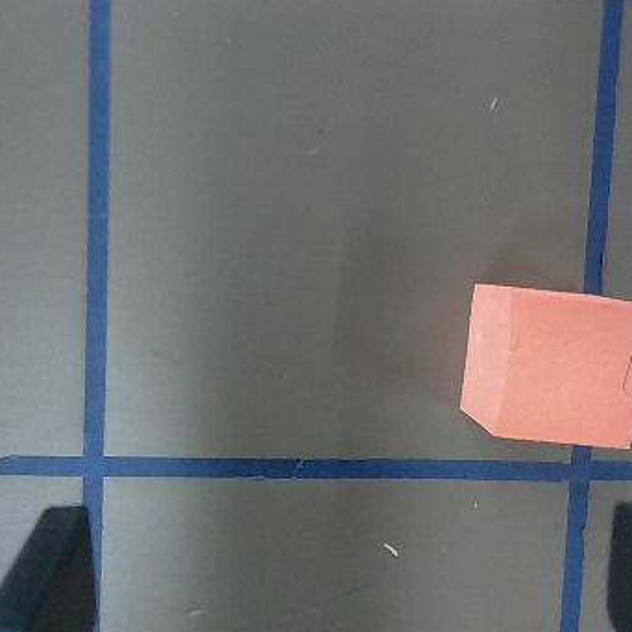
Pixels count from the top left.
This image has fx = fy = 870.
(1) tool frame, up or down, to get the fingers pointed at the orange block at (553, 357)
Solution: down
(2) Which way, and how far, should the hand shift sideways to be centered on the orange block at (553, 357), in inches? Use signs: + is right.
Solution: 4.0
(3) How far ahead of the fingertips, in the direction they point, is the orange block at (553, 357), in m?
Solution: 0.230
